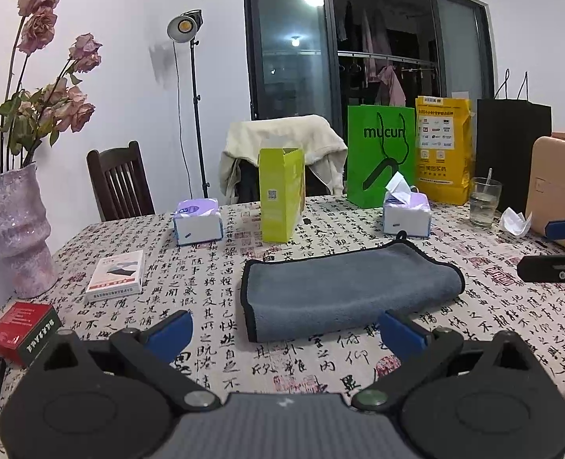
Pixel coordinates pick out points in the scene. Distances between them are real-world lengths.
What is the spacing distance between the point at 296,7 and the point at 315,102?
0.83 metres

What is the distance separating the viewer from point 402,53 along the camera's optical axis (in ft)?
9.42

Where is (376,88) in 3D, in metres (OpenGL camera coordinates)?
(1.064, 1.622, -2.996)

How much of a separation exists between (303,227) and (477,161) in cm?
62.2

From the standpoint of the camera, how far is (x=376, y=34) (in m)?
2.83

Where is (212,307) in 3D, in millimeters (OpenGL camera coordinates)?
(-97, -107, -393)

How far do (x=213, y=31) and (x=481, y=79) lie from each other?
249.9cm

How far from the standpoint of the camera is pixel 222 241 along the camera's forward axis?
61.2cm

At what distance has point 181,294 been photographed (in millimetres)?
427

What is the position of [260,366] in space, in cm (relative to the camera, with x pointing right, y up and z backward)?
(-2.3, -14.3, -28.6)

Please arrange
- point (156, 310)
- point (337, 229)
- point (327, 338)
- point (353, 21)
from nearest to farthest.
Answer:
point (327, 338), point (156, 310), point (337, 229), point (353, 21)

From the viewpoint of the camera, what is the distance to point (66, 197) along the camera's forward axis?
2.296 ft

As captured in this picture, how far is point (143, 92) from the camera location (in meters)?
1.37

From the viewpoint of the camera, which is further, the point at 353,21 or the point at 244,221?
the point at 353,21

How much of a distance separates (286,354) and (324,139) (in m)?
1.39

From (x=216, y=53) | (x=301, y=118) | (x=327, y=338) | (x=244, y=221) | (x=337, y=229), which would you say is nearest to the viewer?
(x=327, y=338)

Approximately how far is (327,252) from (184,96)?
164.6 centimetres

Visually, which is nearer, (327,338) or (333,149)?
(327,338)

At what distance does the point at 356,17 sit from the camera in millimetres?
2779

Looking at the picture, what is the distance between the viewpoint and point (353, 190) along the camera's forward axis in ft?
2.62

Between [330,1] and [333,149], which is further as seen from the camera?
[330,1]

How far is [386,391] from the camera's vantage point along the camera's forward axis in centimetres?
6.0

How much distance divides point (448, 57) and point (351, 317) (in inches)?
111.52
